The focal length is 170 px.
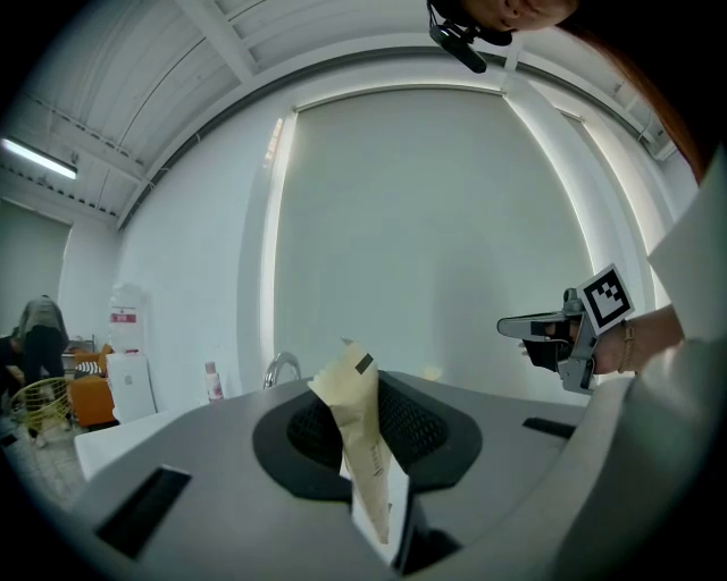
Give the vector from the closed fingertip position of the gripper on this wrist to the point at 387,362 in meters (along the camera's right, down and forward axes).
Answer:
(0.079, 0.204, 0.450)

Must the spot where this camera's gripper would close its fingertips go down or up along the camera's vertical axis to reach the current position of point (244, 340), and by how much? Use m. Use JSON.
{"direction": "down", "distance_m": 0.141}

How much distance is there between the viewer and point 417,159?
26.15 inches

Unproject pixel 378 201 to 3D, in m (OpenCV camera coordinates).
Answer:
(0.067, -0.360, 0.663)

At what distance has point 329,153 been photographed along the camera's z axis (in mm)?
766

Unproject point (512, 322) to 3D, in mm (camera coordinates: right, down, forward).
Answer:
(223, 52, 205)

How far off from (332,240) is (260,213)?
359 mm

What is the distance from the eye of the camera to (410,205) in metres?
0.634

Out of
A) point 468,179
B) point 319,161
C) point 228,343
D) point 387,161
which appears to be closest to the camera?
point 228,343

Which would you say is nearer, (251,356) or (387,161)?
(251,356)

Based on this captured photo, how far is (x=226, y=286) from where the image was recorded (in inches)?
21.68

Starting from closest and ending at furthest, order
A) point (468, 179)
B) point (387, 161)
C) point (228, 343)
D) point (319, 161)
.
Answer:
point (228, 343)
point (468, 179)
point (387, 161)
point (319, 161)

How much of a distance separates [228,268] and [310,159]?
70.6 cm

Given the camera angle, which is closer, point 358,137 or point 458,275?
point 458,275

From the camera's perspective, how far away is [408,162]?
66.9 centimetres

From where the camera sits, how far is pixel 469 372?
499 mm

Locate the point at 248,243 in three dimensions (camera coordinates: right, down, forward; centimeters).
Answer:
(-45.4, -17.8, 59.8)

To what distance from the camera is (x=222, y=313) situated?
1.772ft

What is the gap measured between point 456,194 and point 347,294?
0.604 meters

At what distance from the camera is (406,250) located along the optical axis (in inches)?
23.99

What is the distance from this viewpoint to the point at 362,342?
58.8cm

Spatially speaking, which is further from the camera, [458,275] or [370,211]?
[370,211]

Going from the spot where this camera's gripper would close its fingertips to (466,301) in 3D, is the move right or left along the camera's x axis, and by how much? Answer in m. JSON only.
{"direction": "right", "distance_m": 0.352}

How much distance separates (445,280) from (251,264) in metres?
0.738

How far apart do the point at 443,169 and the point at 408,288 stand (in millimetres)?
570

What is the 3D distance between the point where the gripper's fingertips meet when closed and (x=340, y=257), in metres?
0.581

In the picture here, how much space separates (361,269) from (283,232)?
1.385 ft
